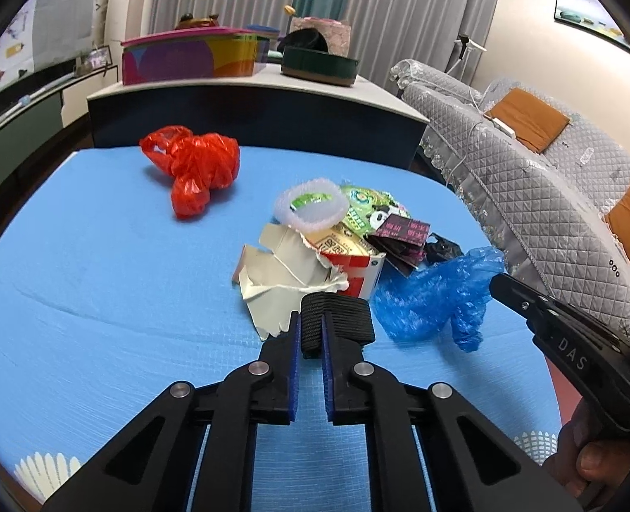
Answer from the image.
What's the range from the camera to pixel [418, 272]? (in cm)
19.7 centimeters.
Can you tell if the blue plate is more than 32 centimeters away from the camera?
Not found.
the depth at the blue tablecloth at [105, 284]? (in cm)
15.6 centimeters.
